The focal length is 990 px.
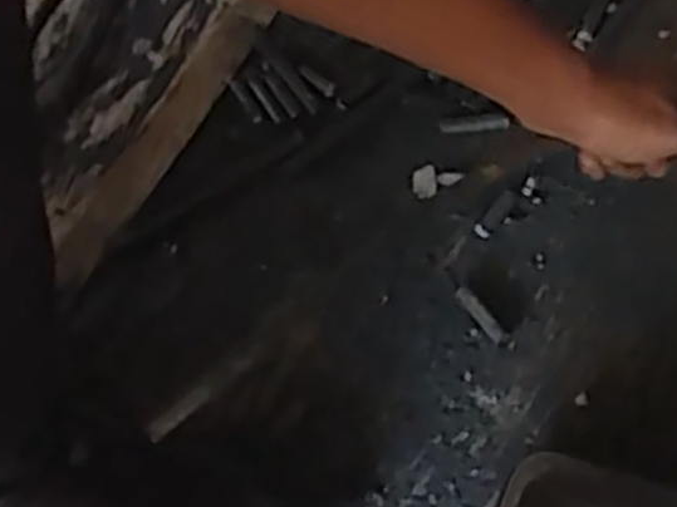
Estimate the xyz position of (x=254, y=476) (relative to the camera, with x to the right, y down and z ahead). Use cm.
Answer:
(-4.9, 13.1, 58.9)

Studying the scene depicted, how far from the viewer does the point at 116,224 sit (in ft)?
2.377

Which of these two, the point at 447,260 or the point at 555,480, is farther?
the point at 447,260

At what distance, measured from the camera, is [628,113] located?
0.505 metres

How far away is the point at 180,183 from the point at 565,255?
0.903 feet

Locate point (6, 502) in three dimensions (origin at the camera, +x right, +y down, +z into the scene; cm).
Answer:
(-16.5, 12.6, 52.1)

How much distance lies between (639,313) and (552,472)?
6.38 inches

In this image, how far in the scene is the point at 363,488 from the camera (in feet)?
1.952

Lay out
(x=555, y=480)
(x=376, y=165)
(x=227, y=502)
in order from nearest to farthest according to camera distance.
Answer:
(x=555, y=480) < (x=227, y=502) < (x=376, y=165)

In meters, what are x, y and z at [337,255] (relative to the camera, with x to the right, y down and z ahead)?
(0.000, 0.002, 0.681)

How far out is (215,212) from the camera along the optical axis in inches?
27.97

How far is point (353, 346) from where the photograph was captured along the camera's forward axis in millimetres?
649

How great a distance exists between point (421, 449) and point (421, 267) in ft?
0.415

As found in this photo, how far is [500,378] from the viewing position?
2.037 ft

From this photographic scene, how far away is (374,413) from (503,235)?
0.151 meters

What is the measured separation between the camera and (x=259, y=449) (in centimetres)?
60.2

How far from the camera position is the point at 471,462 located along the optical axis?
23.53 inches

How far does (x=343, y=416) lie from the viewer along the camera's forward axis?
62.3cm

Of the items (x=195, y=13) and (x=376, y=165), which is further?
(x=195, y=13)

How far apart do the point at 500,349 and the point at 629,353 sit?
3.28 inches

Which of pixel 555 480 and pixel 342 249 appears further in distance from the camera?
pixel 342 249

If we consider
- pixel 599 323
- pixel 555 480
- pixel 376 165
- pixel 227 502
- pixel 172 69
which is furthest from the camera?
pixel 172 69

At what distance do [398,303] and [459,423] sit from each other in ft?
0.307
